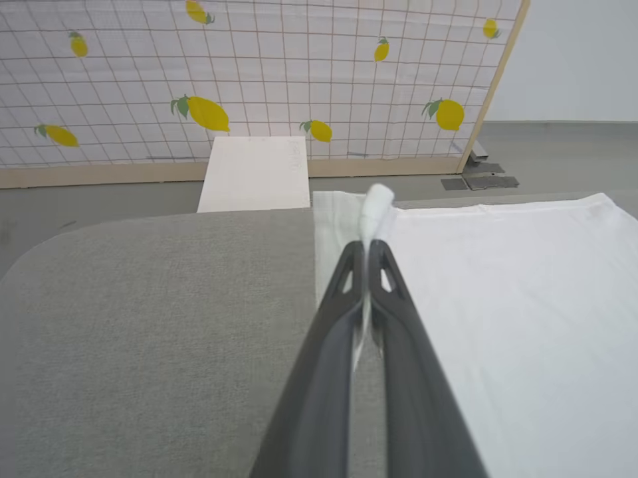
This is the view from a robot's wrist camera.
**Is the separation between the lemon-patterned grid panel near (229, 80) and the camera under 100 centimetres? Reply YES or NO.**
YES.

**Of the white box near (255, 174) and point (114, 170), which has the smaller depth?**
The white box near (255, 174).

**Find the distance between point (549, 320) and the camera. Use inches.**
About 11.1 inches.

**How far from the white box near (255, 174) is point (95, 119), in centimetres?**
About 38.4 centimetres.

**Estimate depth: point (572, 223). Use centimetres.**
About 36.6 centimetres.

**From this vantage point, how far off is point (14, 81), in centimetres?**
About 68.3 centimetres.

